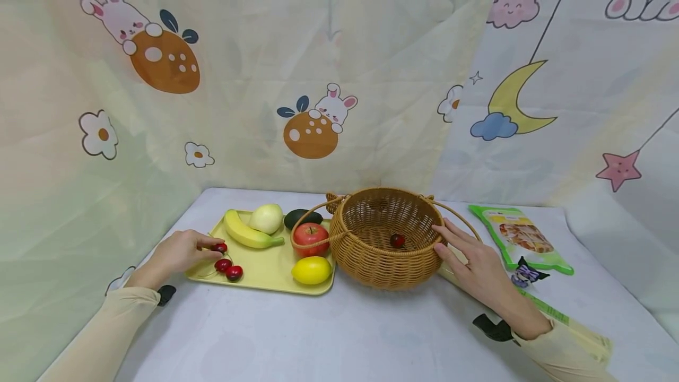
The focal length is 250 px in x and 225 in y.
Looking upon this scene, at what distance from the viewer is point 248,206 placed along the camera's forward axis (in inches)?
28.00

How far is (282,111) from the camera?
563mm

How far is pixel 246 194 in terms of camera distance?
75.0 centimetres

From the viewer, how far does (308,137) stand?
607mm

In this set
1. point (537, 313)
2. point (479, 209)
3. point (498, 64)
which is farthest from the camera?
point (479, 209)

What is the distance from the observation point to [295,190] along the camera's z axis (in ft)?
2.467

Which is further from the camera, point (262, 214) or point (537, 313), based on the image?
point (262, 214)

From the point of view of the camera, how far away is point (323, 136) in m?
0.602

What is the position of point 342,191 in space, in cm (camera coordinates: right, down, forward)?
(1.4, 0.4, 73.4)

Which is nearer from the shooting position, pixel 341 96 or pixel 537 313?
pixel 537 313

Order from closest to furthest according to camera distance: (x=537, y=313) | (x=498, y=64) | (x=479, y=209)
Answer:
(x=537, y=313), (x=498, y=64), (x=479, y=209)

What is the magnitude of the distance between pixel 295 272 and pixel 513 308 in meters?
0.356

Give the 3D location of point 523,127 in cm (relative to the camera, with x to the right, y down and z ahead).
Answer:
(44.1, -16.6, 58.6)

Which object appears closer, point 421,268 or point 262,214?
point 421,268

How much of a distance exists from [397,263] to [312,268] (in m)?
0.169

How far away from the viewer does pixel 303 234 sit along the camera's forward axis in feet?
1.667

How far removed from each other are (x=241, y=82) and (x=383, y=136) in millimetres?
342

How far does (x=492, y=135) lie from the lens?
0.604 m

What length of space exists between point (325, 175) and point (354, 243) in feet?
1.022

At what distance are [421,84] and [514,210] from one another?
45.6 centimetres

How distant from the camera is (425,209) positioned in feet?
1.767

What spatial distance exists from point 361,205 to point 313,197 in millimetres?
212

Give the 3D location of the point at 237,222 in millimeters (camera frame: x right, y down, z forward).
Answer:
(-240, 85, 594)
